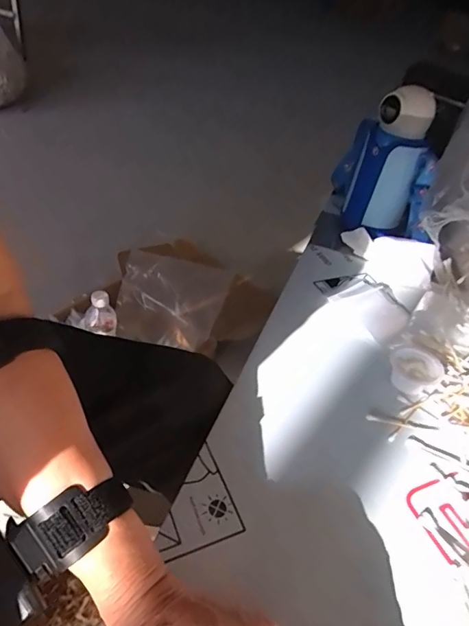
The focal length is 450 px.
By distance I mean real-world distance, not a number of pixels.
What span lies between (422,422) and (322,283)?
222mm

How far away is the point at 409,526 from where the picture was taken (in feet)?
1.196

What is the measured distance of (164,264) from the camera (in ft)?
3.675

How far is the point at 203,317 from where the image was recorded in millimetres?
1070

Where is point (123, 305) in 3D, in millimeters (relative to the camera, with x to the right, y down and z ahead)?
(-286, -20, 1156)

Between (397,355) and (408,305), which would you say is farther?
(408,305)

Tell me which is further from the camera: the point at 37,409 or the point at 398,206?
the point at 398,206

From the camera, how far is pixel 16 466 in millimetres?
253

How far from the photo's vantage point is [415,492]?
1.259 feet

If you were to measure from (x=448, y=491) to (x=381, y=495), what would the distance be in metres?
0.060

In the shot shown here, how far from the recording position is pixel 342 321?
0.541 m

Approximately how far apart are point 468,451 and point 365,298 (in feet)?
0.695

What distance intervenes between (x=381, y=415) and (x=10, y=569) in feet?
1.092

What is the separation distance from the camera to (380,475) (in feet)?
1.286

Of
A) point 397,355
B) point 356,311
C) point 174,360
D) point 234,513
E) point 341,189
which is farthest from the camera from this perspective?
point 341,189

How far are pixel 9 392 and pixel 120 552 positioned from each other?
11.0 cm

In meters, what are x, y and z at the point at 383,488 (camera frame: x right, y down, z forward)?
(0.127, 0.149, 0.384)

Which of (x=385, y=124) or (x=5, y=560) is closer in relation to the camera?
(x=5, y=560)

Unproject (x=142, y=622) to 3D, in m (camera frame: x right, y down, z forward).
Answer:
(-0.048, 0.164, 0.239)

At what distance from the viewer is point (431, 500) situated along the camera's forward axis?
38.1cm

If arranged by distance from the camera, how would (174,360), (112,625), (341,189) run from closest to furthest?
(112,625) → (174,360) → (341,189)

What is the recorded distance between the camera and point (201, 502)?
0.357m

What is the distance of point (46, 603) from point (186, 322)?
1.952 ft
